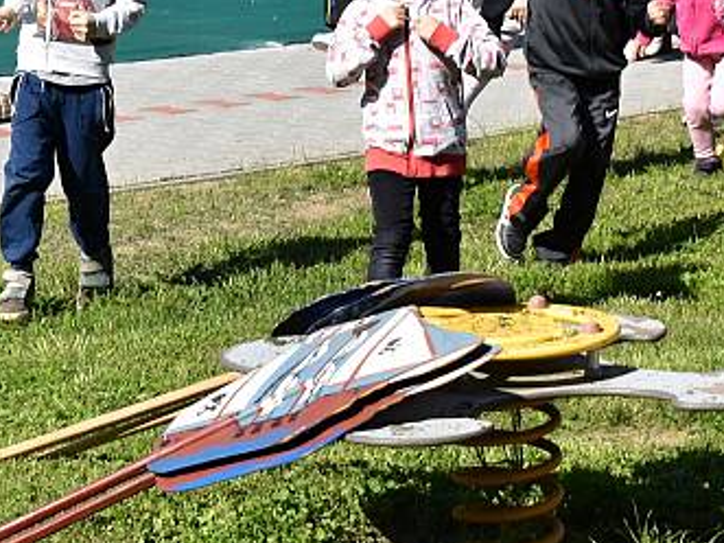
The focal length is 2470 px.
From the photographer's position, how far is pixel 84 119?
347 inches

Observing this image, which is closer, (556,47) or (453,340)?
(453,340)

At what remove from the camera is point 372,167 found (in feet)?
26.0

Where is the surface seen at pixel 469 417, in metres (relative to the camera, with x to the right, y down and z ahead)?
(0.24, 0.32, 5.45)

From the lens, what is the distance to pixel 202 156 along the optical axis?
11.9 m

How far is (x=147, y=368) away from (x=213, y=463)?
2.77 meters

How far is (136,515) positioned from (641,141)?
604 centimetres

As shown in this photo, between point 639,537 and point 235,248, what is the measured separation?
3.93m

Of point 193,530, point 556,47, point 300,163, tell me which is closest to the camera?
point 193,530

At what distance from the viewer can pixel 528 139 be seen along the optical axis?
12.0m

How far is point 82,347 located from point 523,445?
228 cm

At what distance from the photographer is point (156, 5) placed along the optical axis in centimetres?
1865

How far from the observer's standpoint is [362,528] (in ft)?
20.5

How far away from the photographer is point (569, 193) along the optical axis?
920 cm

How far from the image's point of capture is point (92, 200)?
8.85 m

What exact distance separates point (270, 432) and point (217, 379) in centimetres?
80

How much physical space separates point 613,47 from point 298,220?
184 centimetres

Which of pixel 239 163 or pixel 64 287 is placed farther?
pixel 239 163

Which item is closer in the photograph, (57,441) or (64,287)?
(57,441)

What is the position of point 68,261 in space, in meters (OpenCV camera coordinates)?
(-1.13, -0.04, 9.67)

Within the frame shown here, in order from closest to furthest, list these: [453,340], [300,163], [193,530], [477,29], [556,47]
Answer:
[453,340]
[193,530]
[477,29]
[556,47]
[300,163]

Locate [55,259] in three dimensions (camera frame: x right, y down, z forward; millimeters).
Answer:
(-1193, -49, 9746)

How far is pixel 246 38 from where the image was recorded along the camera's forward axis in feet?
55.0
